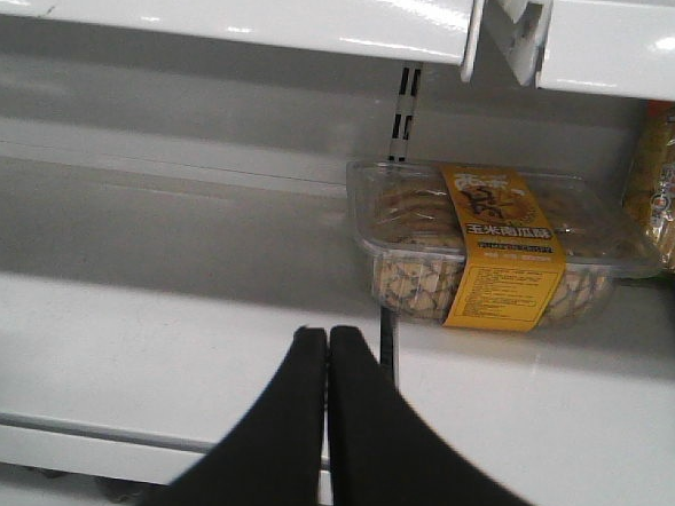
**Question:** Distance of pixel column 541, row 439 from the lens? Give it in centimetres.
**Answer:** 41.0 cm

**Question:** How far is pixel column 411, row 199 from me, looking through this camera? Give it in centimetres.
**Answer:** 49.5 cm

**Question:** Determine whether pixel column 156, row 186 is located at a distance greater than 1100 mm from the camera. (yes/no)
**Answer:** no

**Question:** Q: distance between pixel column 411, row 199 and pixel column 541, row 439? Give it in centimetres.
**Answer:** 21.1 cm

